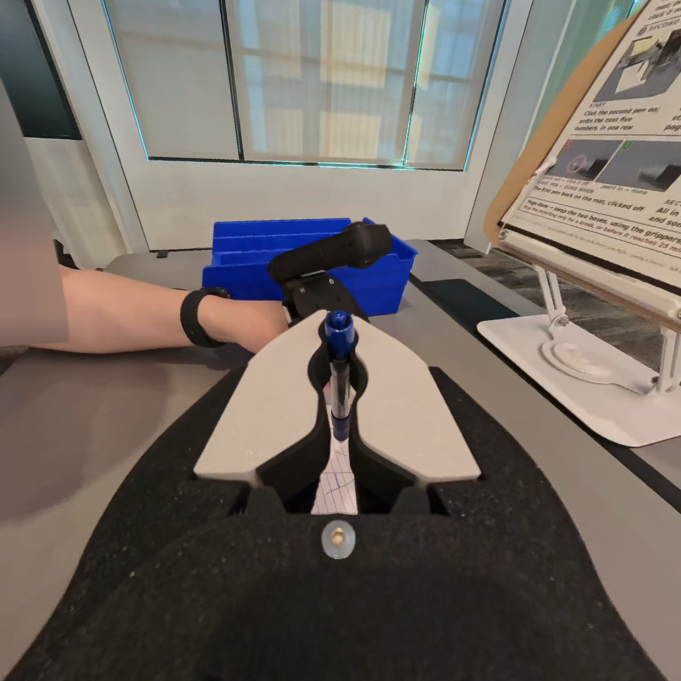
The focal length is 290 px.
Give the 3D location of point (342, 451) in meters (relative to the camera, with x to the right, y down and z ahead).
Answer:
(0.002, 0.098, 0.253)

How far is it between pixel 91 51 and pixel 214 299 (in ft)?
9.27

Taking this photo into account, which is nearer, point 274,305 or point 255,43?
point 274,305

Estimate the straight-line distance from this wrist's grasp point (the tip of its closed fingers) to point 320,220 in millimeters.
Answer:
456

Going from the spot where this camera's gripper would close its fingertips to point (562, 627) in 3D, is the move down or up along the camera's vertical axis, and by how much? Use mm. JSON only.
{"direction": "down", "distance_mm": 51}

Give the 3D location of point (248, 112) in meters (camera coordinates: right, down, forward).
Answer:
(-0.739, -1.828, 2.295)

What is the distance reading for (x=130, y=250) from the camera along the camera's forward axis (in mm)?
2180

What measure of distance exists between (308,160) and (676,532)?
9.928 feet

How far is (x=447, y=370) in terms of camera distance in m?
0.35

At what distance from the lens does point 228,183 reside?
245.6cm

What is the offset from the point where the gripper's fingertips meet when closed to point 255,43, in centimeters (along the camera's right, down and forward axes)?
(-62.1, -217.0, 195.7)

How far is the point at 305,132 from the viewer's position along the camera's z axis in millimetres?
2484

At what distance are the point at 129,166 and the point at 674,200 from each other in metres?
3.00

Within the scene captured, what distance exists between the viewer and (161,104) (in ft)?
6.96

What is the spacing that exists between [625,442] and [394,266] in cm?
30.7

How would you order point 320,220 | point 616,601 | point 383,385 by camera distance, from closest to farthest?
point 383,385, point 616,601, point 320,220

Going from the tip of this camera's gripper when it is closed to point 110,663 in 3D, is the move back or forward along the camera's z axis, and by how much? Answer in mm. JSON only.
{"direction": "back", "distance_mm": 106}

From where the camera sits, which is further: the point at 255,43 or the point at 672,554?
the point at 255,43

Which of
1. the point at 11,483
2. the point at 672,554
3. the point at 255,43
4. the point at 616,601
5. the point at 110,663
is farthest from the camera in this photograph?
the point at 255,43

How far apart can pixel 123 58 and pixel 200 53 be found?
20.07 inches

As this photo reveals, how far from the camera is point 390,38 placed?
2311 millimetres

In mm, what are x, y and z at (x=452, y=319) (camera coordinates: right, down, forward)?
(179, -34, 455)

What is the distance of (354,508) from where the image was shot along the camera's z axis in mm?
215

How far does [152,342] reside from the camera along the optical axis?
319 mm

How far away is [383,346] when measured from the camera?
0.337ft

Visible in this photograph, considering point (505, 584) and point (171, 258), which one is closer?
point (505, 584)

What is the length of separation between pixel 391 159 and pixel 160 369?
3146 mm
